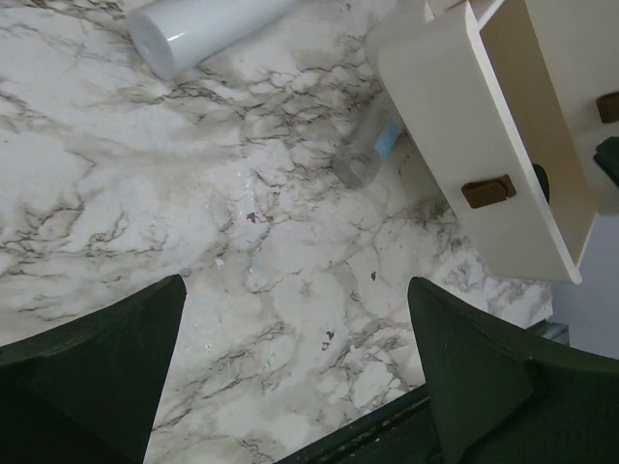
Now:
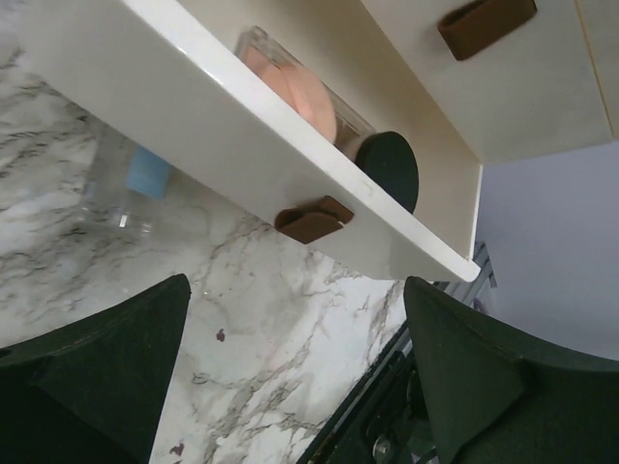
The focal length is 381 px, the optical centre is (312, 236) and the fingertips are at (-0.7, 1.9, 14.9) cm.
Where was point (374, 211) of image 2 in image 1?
[532, 191]
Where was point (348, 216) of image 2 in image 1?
[513, 192]
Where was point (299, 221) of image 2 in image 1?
[482, 187]
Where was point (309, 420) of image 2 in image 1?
[404, 378]
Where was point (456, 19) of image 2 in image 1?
[609, 98]
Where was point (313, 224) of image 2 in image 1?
[491, 191]
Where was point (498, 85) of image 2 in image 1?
out of view
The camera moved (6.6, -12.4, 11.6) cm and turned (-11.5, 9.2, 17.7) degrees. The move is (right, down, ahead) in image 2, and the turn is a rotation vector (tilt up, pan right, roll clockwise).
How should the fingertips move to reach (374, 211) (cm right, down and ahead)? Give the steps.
Same point in image 1: (532, 191)
Lens distortion: small
Without the rotation = (532, 191) rotated by (11.5, -9.2, -17.7) degrees = (433, 62)
Shift in y = 62 - 211 = -149 px
Pixels from centre = 62 - 236 = -174 px
Depth = (focal length · move down - pixels from centre · move ahead) / shift = (381 · (-12.4) - (-174) · 11.6) / (-149) = (-4724.4 - (-2018.4)) / (-149) = -2706 / (-149) = 18.2 cm
Right of the camera = (x - centre x) · depth / focal length = (374 - 312) · 18.2 / 381 = 3.0 cm
Down from the camera = (y - centre y) · depth / focal length = (211 - 236) · 18.2 / 381 = -1.2 cm
Offset = (right, down, depth) - fingertips = (3.0, -1.2, 18.2) - (-0.7, 1.9, 14.9) = (3.7, -3.1, 3.3) cm
Would the fingertips close on that exact spot? no
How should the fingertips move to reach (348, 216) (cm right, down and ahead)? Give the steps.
Same point in image 1: (513, 192)
Lens distortion: small
Without the rotation = (513, 192) rotated by (11.5, -9.2, -17.7) degrees = (416, 68)
Shift in y = 68 - 216 = -148 px
Pixels from centre = 68 - 236 = -168 px
Depth = (focal length · move down - pixels from centre · move ahead) / shift = (381 · (-12.4) - (-168) · 11.6) / (-148) = (-4724.4 - (-1948.8)) / (-148) = -2775.6 / (-148) = 18.8 cm
Right of the camera = (x - centre x) · depth / focal length = (348 - 312) · 18.8 / 381 = 1.8 cm
Down from the camera = (y - centre y) · depth / focal length = (216 - 236) · 18.8 / 381 = -1.0 cm
Offset = (right, down, depth) - fingertips = (1.8, -1.0, 18.8) - (-0.7, 1.9, 14.9) = (2.5, -2.9, 3.9) cm
Would the fingertips close on that exact spot? no
